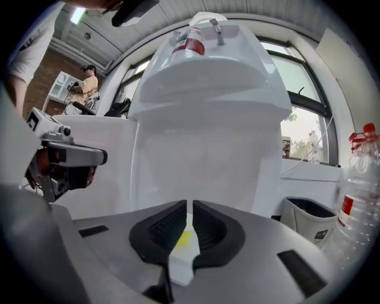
So how much further back is the surface at (x=130, y=206) than the surface at (x=181, y=188), then? In millimeters, please. A rough figure will do. Answer: Roughly 42 mm
nearer the camera? the surface at (x=258, y=137) or the surface at (x=221, y=73) Answer: The surface at (x=221, y=73)
Which of the surface at (x=249, y=158) and the surface at (x=149, y=169) is at the front, depth-wise? Answer: The surface at (x=249, y=158)
does the surface at (x=118, y=197) sit further than 84 mm away from the lens Answer: Yes
Can you measure the surface at (x=181, y=188) to the surface at (x=149, y=169)? In millimeters, please. A rough figure will do. Answer: Roughly 77 mm
